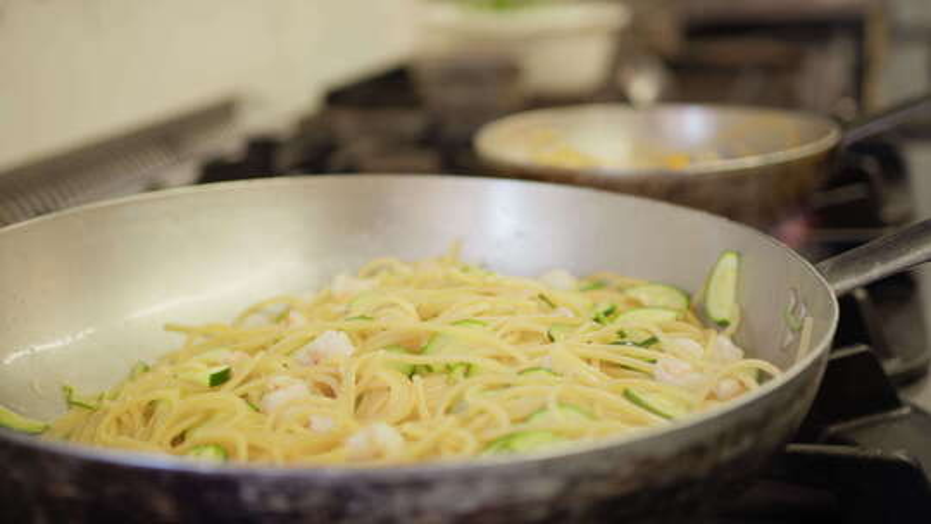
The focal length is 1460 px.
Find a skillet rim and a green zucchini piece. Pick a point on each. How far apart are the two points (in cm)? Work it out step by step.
Skillet rim: at (652, 173), depth ≈ 85.1 cm
Green zucchini piece: at (524, 442), depth ≈ 60.9 cm
Difference in the image plane ≈ 15.2 cm
Depth difference = 85.1 − 60.9 = 24.2 cm
Straight-line distance = √(difference in the image plane² + depth difference²) = √(15.2² + 24.2²) = 28.6 cm
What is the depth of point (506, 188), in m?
0.839
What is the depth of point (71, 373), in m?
0.737
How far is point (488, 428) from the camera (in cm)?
63.2
